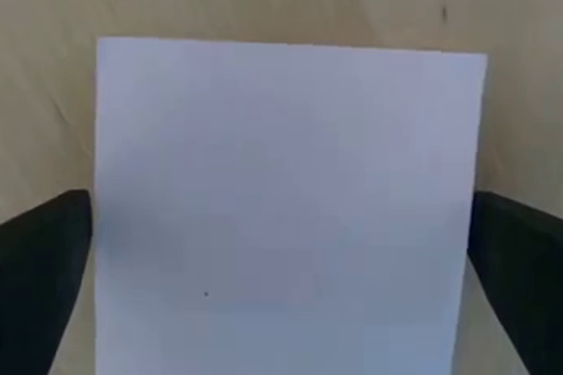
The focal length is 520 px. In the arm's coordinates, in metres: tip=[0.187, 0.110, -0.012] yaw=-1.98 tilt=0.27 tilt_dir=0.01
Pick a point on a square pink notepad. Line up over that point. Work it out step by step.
Square pink notepad: pixel (287, 220)
Going straight down, the gripper lands at: (283, 217)
Offset right in the image ~ 0.001 m
Offset up in the image ~ 0.000 m
Image right, in the arm's axes = (cos(yaw), sin(yaw)) = (cos(-1.98), sin(-1.98)) = (-0.398, -0.917)
Image up, in the arm's axes = (-sin(yaw), cos(yaw)) = (0.917, -0.398)
Move = offset right * image right + offset up * image up = 0.001 * (-0.398, -0.917) + 0.000 * (0.917, -0.398) = (0.000, -0.001) m
Goal = tip + move = (0.187, 0.110) + (0.000, -0.001) = (0.187, 0.109) m
Distance to move = sqrt(0.000**2 + (-0.001)**2) = 0.001 m
Lined up to begin with (within 0.02 m)? 0.001 < 0.02, so yes
